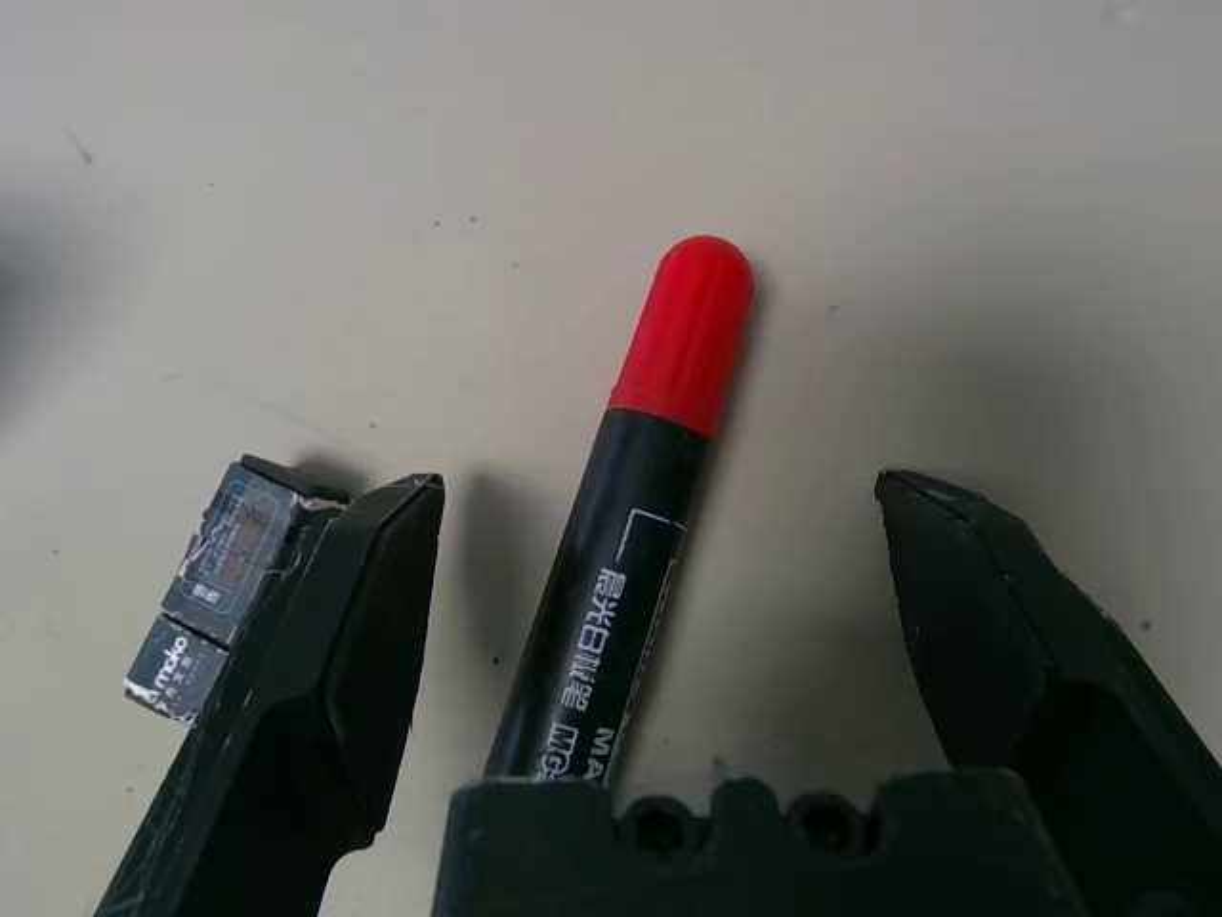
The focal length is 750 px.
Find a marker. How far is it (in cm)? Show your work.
Pixel: (608, 583)
Edges: (576, 498), (684, 532)
Size in the image = sqrt((684 - 576)^2 + (532 - 498)^2) = 113 px
Actual size: about 1.8 cm
Depth = focal length * actual size / size in the image = 750 * 1.8 / 113 = 11.9 cm
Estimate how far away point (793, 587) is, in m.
0.12
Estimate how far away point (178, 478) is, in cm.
14.5
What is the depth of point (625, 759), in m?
0.12
